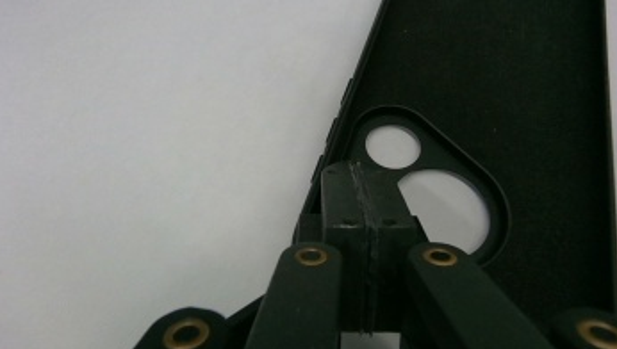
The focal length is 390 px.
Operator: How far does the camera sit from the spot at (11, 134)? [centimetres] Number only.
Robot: 13.2
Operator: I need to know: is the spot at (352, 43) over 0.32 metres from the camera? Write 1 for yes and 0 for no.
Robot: 0
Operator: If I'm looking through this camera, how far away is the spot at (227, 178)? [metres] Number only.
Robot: 0.121
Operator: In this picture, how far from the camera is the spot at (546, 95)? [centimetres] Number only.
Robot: 12.1
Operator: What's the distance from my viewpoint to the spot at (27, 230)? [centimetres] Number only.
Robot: 11.6
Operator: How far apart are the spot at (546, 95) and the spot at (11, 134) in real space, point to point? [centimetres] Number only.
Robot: 17.7
